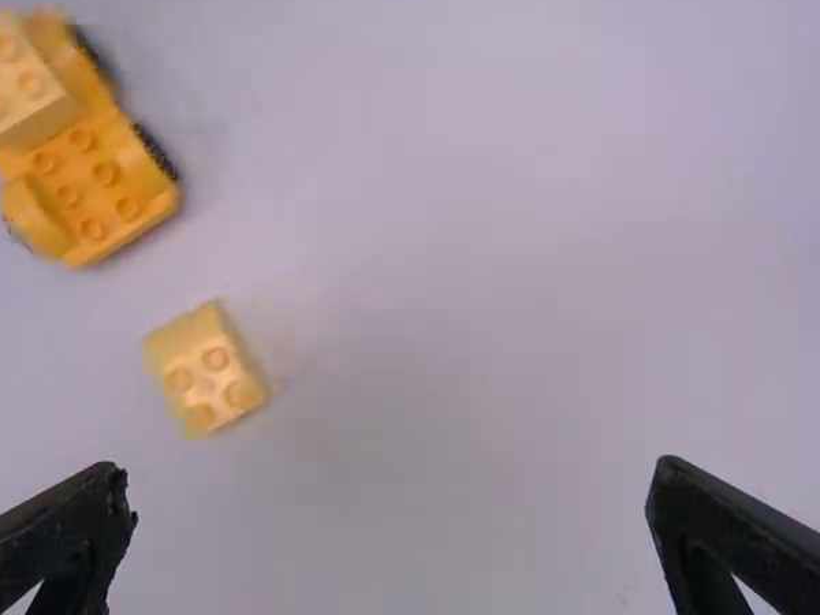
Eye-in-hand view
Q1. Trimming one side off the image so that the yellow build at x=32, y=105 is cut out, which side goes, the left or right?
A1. Left.

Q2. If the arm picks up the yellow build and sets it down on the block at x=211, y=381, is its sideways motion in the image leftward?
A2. No.

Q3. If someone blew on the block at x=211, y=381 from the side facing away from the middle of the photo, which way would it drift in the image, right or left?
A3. Right.

